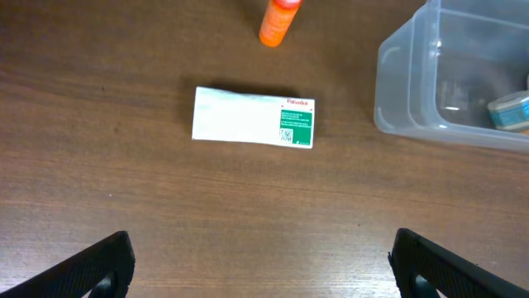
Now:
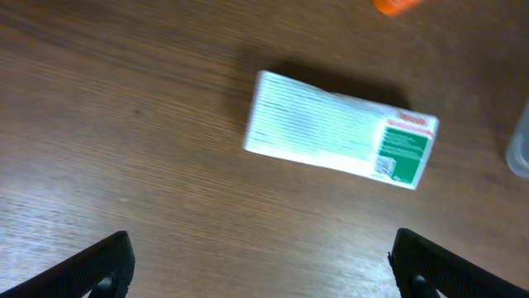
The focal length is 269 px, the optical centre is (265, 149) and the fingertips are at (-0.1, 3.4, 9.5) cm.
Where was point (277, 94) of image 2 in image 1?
[207, 99]
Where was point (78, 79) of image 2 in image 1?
[73, 114]
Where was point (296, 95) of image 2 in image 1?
[219, 98]
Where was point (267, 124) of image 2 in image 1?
[204, 119]
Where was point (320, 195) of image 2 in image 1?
[254, 169]
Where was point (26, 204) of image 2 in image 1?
[33, 211]
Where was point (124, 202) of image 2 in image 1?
[110, 197]
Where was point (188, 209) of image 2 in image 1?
[159, 195]
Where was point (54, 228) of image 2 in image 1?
[57, 227]
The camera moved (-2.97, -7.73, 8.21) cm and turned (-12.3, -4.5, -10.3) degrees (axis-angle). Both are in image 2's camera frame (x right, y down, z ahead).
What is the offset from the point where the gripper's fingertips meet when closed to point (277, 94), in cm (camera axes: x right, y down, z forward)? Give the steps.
Same point in image 1: (207, 99)
Lens distortion: small
Corrected for the turn = (207, 99) rotated by (12.3, 4.5, 10.3) degrees = (241, 29)
Parallax in y = 29 − 94 = -65 px
Pixels from centre = 29 − 149 = -120 px
Depth = (focal length × move down − pixels from centre × move ahead) ÷ parallax = (269 × (-7.73) − (-120) × 8.21) ÷ (-65) = (-2079.37 − (-985.2)) ÷ (-65) = -1094.17 ÷ (-65) = 16.8 cm
Right of the camera = (x − centre x) × depth ÷ focal length = (277 − 265) × 16.8 ÷ 269 = 0.7 cm
Down from the camera = (y − centre y) × depth ÷ focal length = (94 − 149) × 16.8 ÷ 269 = -3.4 cm
Offset = (right, down, depth) − fingertips = (0.7, -3.4, 16.8) − (-0.1, 3.4, 9.5) = (0.8, -6.8, 7.3) cm
Between the fingers? no
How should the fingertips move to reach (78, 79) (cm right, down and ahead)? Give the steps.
Same point in image 1: (73, 114)
Lens distortion: small
Corrected for the turn = (73, 114) rotated by (12.3, 4.5, 10.3) degrees = (107, 23)
Parallax in y = 23 − 79 = -56 px
Pixels from centre = 23 − 149 = -126 px
Depth = (focal length × move down − pixels from centre × move ahead) ÷ parallax = (269 × (-7.73) − (-126) × 8.21) ÷ (-56) = (-2079.37 − (-1034.46)) ÷ (-56) = -1044.91 ÷ (-56) = 18.7 cm
Right of the camera ≈ -13.1 cm
Down from the camera ≈ -5.0 cm
Offset = (right, down, depth) − fingertips = (-13.1, -5.0, 18.7) − (-0.1, 3.4, 9.5) = (-13.0, -8.4, 9.2) cm
Between the fingers? no
